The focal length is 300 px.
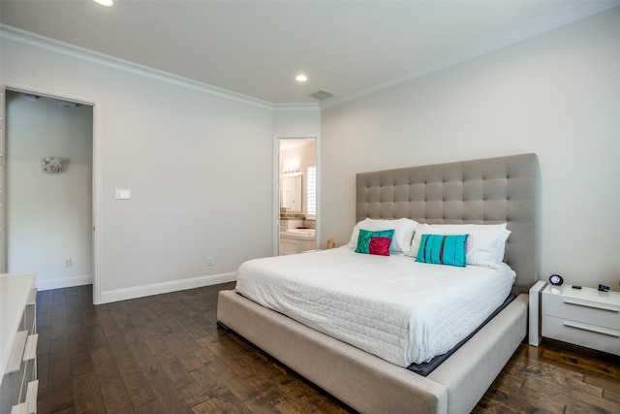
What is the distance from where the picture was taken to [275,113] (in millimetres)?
4875

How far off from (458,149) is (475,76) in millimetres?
766

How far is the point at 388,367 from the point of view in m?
1.46

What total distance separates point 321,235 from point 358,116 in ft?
6.26

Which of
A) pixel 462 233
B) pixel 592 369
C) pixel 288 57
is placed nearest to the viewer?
pixel 592 369

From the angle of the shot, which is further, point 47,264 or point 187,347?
point 47,264

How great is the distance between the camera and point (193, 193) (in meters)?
4.05

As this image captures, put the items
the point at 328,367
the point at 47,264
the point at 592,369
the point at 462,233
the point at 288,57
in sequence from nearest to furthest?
the point at 328,367
the point at 592,369
the point at 462,233
the point at 288,57
the point at 47,264

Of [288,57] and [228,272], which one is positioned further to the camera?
[228,272]

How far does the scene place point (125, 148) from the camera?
3.51 meters

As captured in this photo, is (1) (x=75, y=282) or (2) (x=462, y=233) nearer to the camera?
(2) (x=462, y=233)

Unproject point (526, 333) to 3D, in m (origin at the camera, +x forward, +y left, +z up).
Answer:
(2.41, -1.76, -1.02)

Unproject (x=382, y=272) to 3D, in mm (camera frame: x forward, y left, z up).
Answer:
(2264, -551, -503)

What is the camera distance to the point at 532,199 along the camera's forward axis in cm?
263

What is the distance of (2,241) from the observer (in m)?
3.46

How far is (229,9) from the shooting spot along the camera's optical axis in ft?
8.17

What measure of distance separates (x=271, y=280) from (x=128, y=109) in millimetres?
2838

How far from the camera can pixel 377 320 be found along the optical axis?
158 centimetres

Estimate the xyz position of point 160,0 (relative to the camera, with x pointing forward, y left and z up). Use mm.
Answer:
(2385, 1204, 1660)

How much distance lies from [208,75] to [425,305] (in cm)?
364

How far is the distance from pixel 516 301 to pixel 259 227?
3440 millimetres

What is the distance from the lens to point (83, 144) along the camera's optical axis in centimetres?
430

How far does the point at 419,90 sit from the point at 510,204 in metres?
1.68
